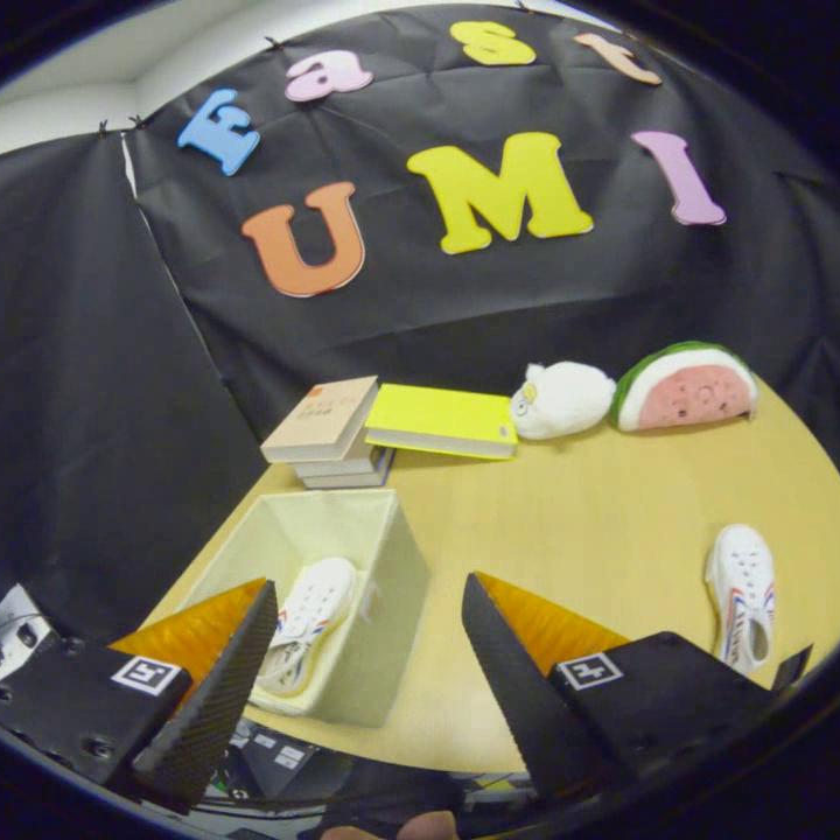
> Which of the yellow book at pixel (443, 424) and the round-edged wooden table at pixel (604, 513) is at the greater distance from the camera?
yellow book
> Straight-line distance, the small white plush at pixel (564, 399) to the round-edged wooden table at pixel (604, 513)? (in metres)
0.238
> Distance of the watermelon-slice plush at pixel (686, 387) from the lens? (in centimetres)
44.5
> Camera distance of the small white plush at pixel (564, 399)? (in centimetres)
57.4
